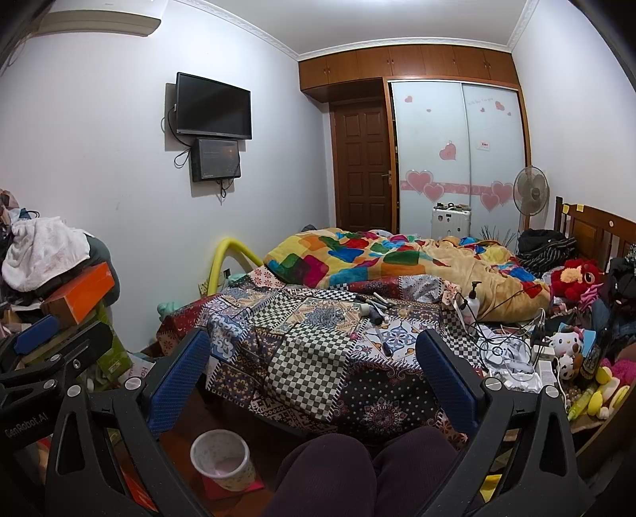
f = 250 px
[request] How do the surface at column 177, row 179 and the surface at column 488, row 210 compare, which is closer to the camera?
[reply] the surface at column 177, row 179
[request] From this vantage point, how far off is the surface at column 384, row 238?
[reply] around 1.52 meters
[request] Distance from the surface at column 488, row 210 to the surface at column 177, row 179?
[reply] around 2.74 meters
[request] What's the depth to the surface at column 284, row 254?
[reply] around 1.27 meters
